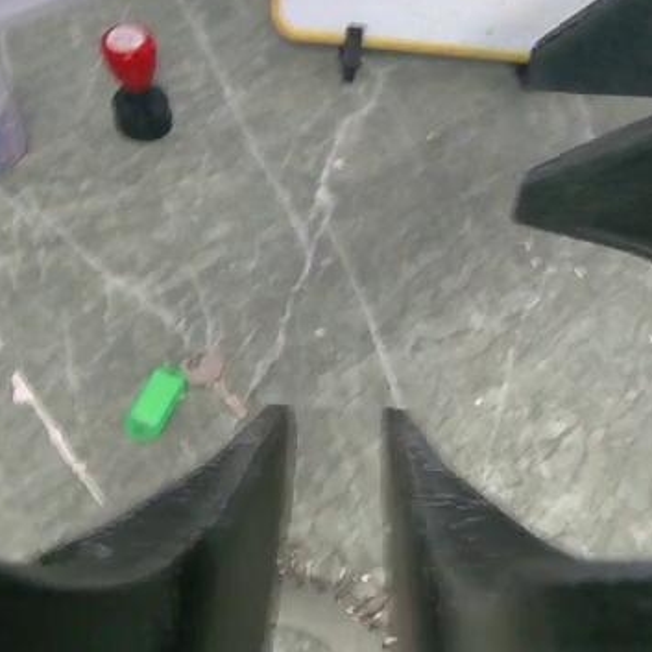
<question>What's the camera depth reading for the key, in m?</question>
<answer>0.439</answer>
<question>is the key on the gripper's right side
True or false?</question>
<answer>False.</answer>
